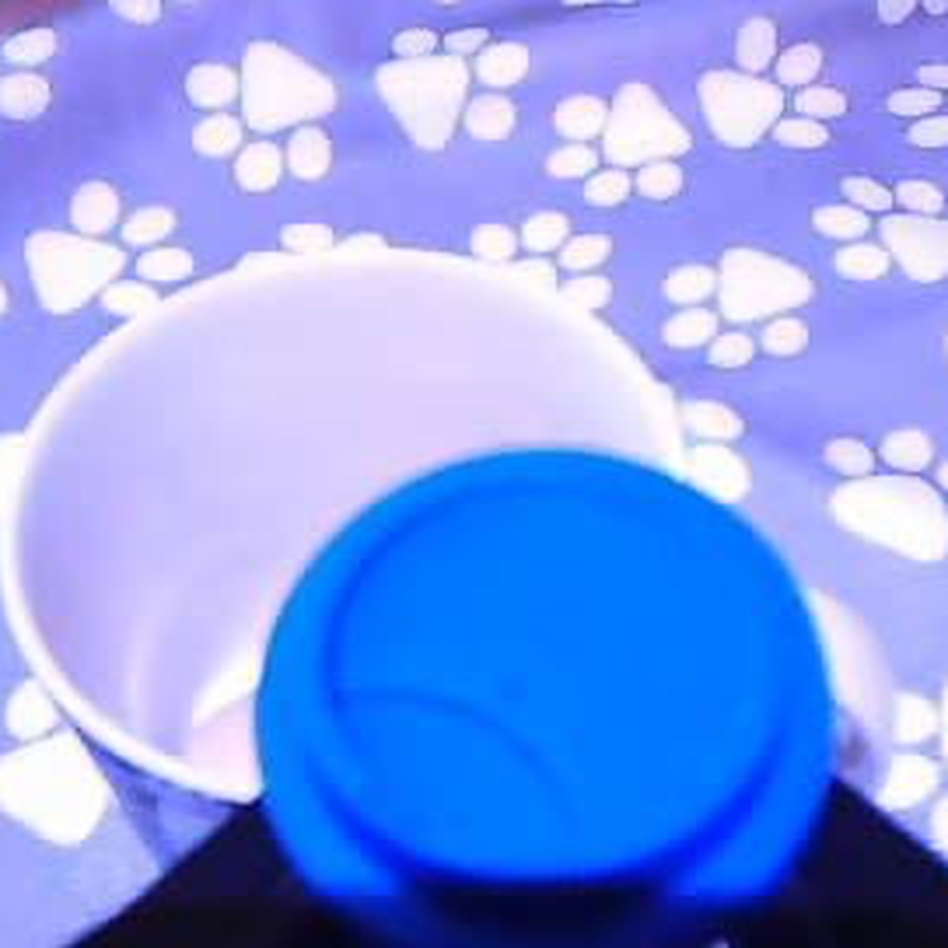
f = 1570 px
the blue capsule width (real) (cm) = 3
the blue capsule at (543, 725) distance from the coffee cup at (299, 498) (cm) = 14
